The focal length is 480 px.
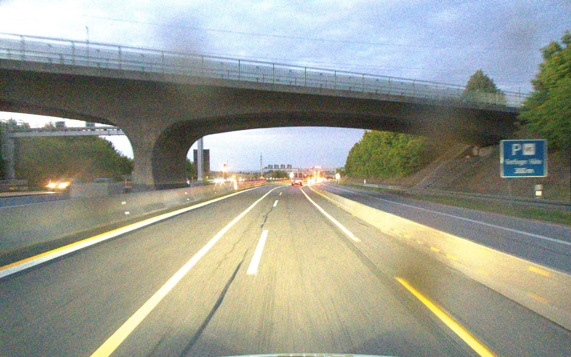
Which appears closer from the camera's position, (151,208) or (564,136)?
(151,208)

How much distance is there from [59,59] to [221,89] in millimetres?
9729

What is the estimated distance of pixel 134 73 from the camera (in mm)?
28168

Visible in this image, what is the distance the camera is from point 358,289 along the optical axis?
6.57 meters

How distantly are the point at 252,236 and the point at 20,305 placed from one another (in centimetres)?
695

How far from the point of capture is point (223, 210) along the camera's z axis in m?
20.8

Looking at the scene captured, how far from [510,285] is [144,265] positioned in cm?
565

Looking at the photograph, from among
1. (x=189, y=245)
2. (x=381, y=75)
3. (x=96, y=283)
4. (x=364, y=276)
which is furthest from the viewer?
(x=381, y=75)

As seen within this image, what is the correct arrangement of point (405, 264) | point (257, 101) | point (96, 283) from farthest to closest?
point (257, 101) > point (405, 264) > point (96, 283)

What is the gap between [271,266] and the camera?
8.19 metres

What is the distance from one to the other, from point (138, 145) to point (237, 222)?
54.9 ft

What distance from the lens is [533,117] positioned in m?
33.7

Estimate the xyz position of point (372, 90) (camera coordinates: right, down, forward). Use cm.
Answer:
(620, -611, 3625)

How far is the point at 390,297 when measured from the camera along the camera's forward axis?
6156mm

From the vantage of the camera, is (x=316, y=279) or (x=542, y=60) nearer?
(x=316, y=279)

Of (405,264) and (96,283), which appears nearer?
(96,283)

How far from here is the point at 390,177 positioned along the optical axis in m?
75.6

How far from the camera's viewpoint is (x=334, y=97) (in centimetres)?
3540

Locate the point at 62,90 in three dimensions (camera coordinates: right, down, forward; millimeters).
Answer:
(-13430, -4798, 28376)

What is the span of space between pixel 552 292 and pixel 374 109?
3429 centimetres

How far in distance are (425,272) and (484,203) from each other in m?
20.6

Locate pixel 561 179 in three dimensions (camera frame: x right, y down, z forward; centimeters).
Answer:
(1530, 21, 2705)

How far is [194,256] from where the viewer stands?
8.94 metres
